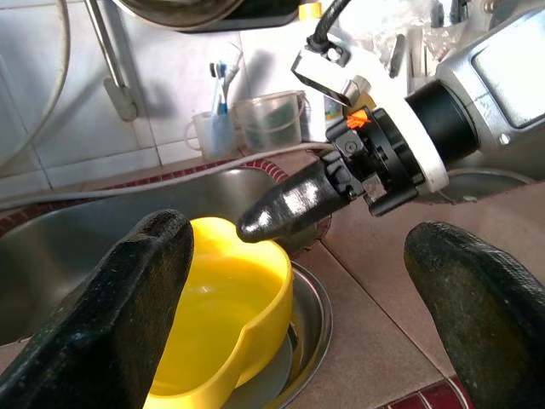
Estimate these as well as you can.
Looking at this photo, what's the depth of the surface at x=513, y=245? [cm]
28.2 cm.

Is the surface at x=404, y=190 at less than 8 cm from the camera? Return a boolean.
False

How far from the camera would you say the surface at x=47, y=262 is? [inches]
The camera is 20.3 in from the surface at x=47, y=262.

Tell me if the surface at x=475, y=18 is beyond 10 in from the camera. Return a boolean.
True

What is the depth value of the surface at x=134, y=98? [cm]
Depth: 59.2 cm.

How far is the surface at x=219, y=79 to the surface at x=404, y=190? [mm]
Somewhere around 440 mm.

